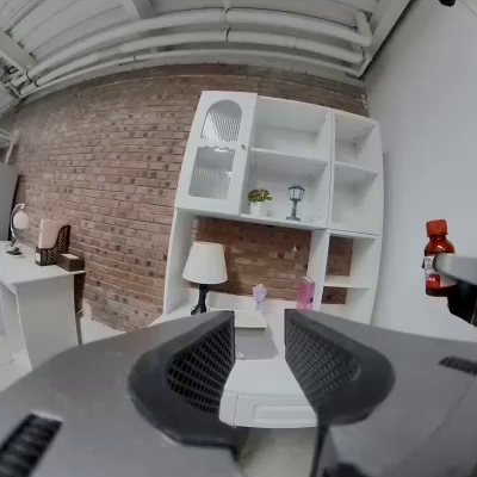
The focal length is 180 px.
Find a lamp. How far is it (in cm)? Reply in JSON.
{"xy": [205, 264], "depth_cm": 76.6}
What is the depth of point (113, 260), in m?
1.037
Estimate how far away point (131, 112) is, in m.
1.148
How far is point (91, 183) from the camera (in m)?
1.081
